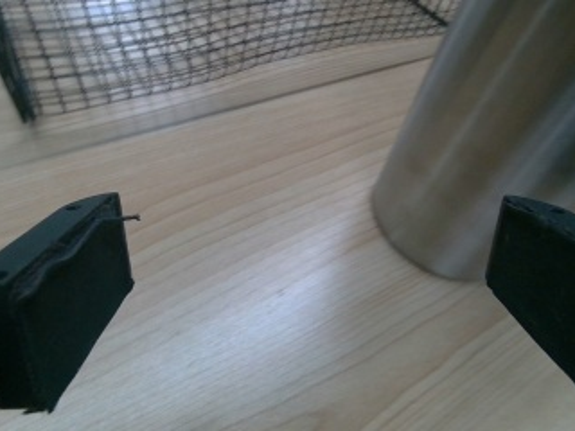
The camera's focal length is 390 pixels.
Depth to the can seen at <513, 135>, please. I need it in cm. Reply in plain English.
The distance between the lens and the can seen at <513, 135> is 13.5 cm.
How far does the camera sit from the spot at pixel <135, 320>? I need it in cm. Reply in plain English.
The distance between the lens and the spot at pixel <135, 320> is 16.8 cm.
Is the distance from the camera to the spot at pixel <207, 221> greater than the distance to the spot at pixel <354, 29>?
No
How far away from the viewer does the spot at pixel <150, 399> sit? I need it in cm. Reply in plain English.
In camera coordinates, the spot at pixel <150, 399> has a depth of 15.1 cm.
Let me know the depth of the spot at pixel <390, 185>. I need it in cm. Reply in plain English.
The range from the camera to the spot at pixel <390, 185> is 19.7 cm.
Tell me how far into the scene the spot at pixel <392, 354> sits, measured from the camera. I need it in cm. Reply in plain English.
The spot at pixel <392, 354> has a depth from the camera of 17.2 cm.
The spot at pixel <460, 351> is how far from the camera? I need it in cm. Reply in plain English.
The distance from the camera to the spot at pixel <460, 351> is 17.6 cm.
